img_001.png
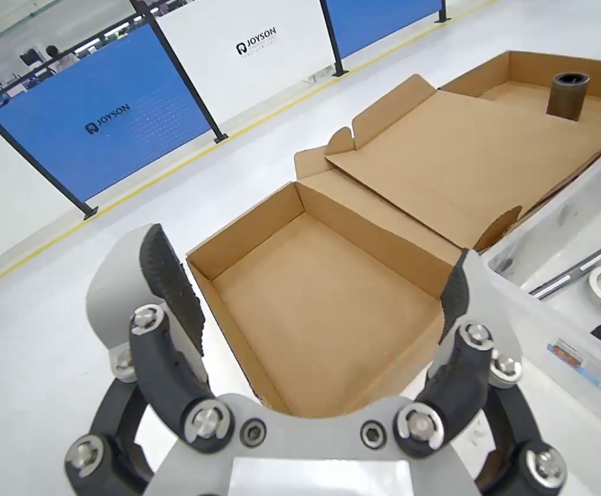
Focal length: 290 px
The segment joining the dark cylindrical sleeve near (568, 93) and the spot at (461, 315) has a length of 0.55 m.
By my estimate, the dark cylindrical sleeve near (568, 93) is 0.40 m from the camera.
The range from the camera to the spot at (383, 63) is 2.61 m.
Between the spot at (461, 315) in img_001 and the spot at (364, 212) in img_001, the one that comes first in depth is the spot at (461, 315) in img_001.
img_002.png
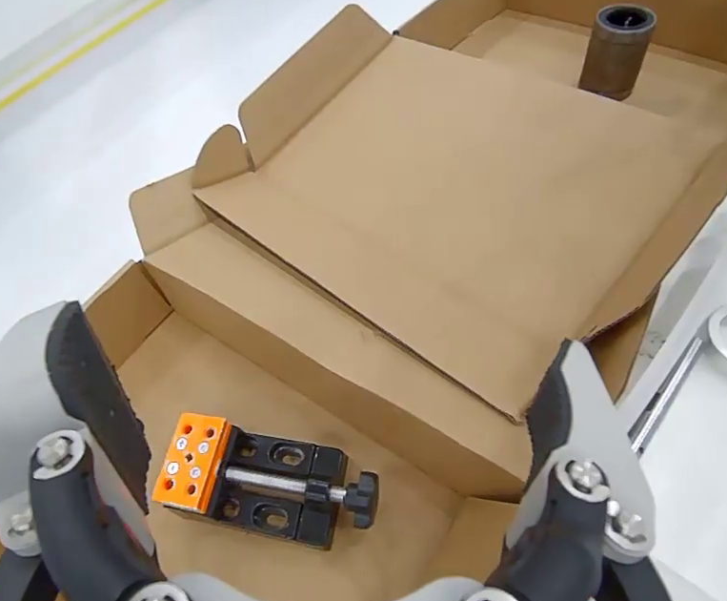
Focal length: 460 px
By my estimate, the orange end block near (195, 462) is 0.26 m from the camera.
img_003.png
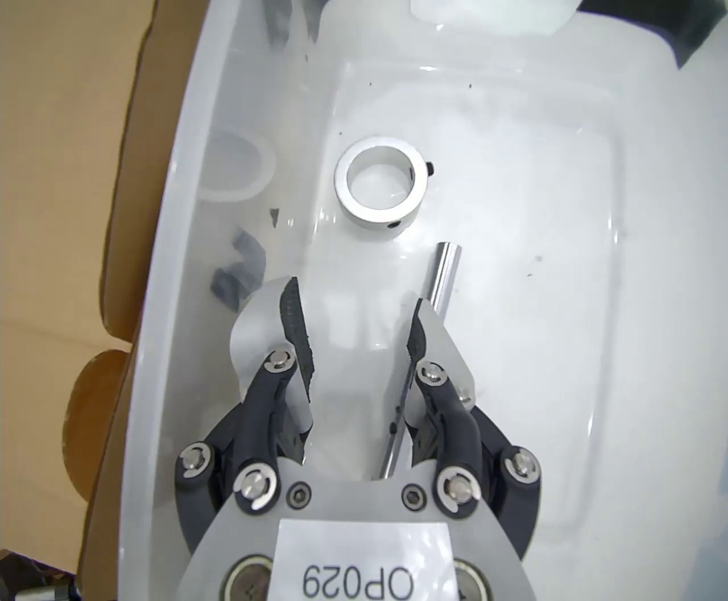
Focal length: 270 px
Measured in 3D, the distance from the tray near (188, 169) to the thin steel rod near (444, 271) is 0.12 m.
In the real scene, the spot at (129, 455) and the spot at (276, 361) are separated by 0.05 m, point to point.
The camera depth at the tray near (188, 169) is 0.07 m.
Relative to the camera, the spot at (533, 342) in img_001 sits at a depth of 0.23 m.
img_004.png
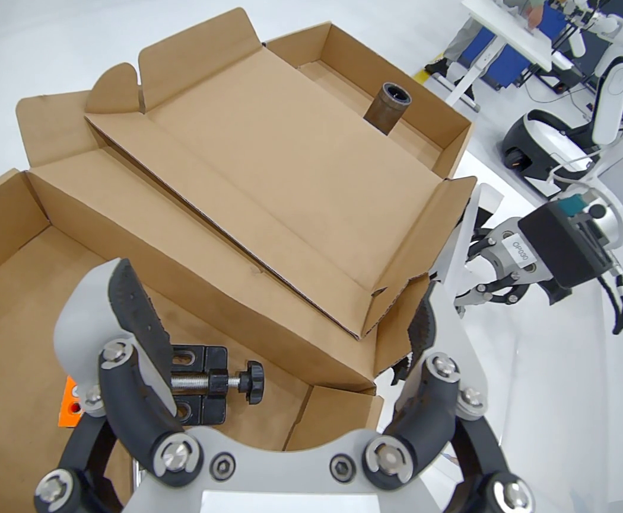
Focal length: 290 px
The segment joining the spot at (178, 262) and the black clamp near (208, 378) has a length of 0.09 m.
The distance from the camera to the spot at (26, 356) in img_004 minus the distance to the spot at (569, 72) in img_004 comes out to -2.63 m.
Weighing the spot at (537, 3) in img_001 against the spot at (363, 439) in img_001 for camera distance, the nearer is the spot at (363, 439) in img_001.
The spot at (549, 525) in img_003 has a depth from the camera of 0.14 m.
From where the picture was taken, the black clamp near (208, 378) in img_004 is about 0.19 m away.
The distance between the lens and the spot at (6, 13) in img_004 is 1.12 m.
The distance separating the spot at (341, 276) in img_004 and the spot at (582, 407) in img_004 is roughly 0.41 m.
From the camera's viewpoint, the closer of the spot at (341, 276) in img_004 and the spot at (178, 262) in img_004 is the spot at (178, 262) in img_004.
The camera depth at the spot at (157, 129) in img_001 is 2.39 m.
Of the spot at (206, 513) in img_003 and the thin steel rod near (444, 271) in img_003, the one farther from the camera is the thin steel rod near (444, 271) in img_003.
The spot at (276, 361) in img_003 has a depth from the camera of 0.09 m.
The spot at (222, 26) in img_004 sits 0.32 m from the camera.
